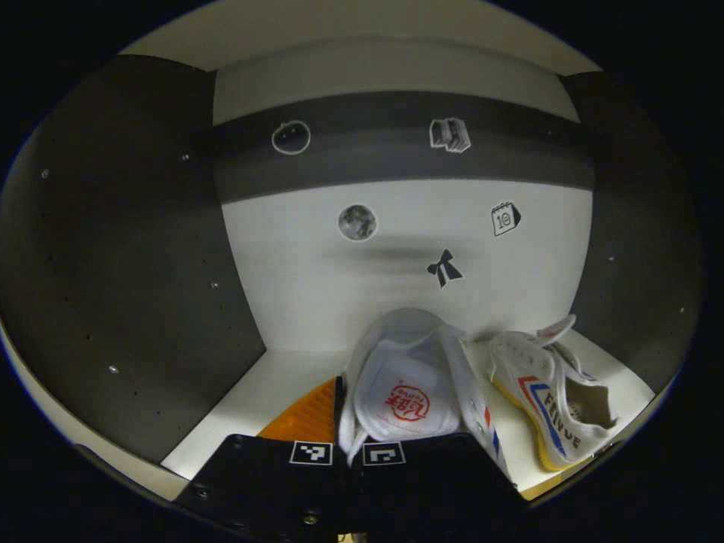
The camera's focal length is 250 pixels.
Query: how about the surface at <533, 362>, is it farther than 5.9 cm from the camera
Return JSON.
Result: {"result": true}
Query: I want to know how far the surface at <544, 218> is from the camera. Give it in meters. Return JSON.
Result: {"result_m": 0.215}
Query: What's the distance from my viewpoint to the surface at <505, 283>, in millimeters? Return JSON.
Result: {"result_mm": 251}
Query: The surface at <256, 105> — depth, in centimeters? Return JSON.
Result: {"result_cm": 19.3}
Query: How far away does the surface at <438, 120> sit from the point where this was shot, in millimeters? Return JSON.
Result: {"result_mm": 190}
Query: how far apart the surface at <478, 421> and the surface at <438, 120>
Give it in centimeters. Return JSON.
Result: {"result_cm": 27.8}
